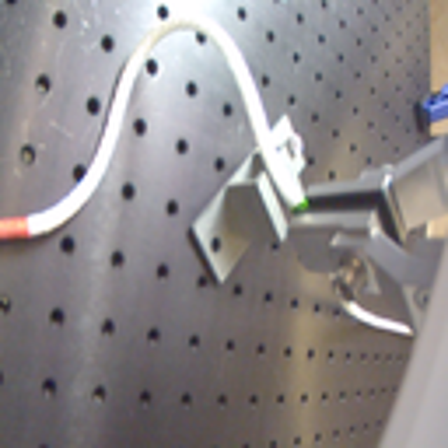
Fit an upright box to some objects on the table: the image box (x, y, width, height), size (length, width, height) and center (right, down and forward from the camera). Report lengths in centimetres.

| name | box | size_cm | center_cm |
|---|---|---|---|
| gray plastic bracket | [192, 150, 95, 134] | [6.2, 3.7, 2.9] | [1.7, -0.4, 20.0] |

